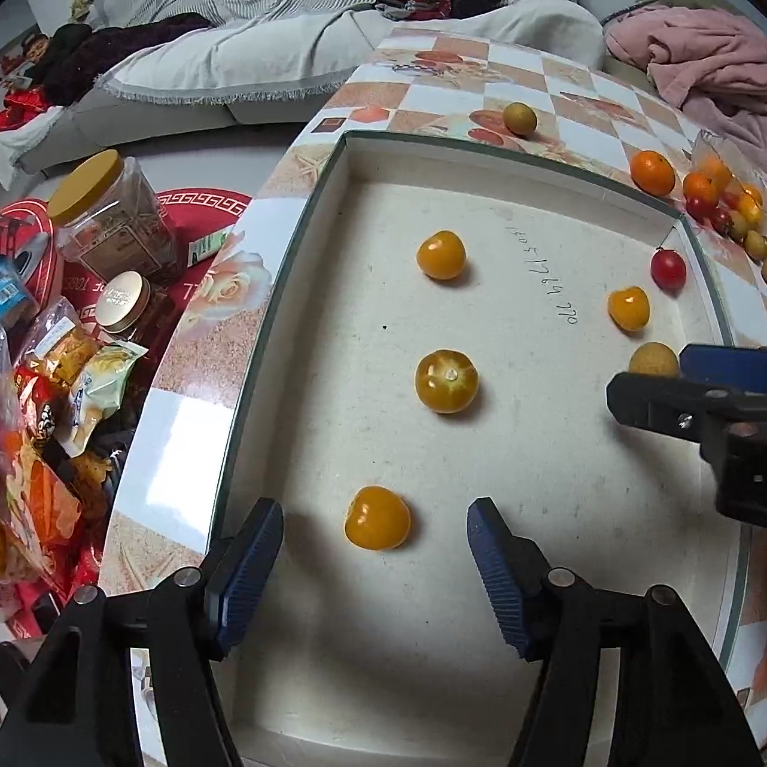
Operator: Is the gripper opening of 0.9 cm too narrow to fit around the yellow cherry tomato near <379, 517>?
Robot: yes
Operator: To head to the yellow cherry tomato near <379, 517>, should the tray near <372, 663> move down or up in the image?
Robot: up
